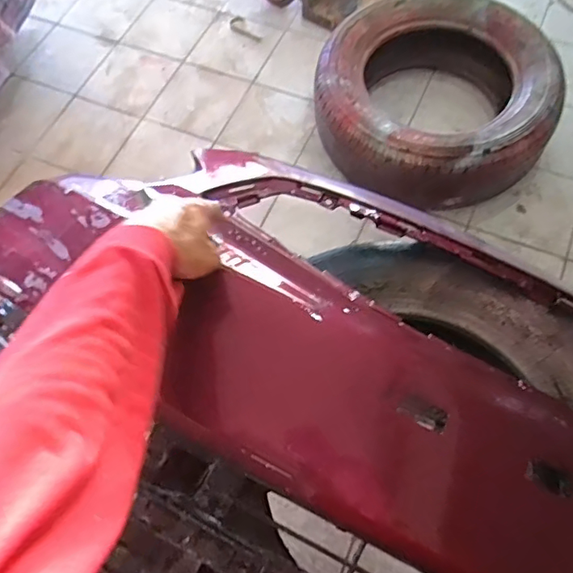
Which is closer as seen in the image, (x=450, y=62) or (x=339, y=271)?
(x=339, y=271)

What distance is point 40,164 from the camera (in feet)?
5.887

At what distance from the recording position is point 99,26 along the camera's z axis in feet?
6.716

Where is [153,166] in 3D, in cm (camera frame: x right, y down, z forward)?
(-44.5, -40.2, 176.7)

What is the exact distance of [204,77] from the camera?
1906 millimetres

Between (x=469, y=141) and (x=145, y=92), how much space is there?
112.3 centimetres

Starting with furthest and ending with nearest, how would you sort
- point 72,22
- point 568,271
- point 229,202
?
point 72,22 > point 568,271 > point 229,202

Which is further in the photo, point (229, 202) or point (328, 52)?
point (328, 52)

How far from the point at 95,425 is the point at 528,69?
1597mm

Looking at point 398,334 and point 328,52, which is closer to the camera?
point 398,334

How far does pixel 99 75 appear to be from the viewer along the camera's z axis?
1.920 metres

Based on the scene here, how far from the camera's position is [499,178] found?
1487mm

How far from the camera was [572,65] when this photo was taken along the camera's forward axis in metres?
1.906

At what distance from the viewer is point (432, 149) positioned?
4.552 feet

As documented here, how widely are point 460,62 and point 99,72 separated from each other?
1.264 metres

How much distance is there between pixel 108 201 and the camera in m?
0.652

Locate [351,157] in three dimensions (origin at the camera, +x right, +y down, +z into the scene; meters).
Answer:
(0.188, -0.374, 1.535)

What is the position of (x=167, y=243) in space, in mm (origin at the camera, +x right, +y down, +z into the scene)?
(-98, -36, 439)

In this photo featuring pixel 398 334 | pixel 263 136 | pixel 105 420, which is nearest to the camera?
pixel 105 420

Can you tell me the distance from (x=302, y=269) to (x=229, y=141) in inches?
50.63

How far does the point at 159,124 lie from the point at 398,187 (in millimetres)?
863

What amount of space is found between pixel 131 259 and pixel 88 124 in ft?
5.395

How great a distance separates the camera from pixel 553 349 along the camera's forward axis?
2.026 feet
